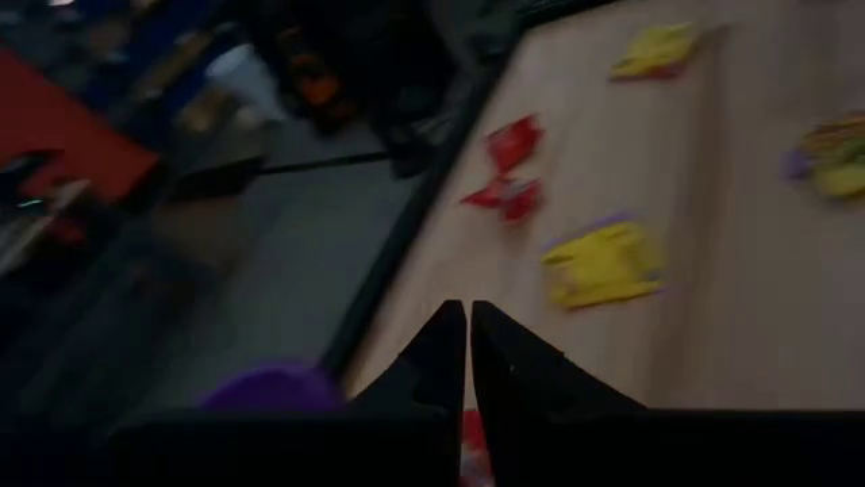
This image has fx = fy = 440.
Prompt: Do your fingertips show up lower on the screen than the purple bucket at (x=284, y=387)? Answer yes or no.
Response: No.

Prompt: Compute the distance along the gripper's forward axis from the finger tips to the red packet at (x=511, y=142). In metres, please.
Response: Close to 0.38 m.

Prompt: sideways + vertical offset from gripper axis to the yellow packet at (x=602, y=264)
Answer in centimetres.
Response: You'd move 11 cm right and 7 cm down.

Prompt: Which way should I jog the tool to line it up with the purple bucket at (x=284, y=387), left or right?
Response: Left!

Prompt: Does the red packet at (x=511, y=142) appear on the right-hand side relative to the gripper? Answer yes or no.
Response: Yes

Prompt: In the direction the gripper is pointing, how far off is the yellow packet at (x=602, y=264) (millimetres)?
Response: About 208 mm.

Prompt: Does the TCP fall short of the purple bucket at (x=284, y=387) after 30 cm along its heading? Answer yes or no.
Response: No

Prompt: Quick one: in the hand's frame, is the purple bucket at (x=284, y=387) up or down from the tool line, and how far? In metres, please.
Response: Move the gripper 0.11 m down.

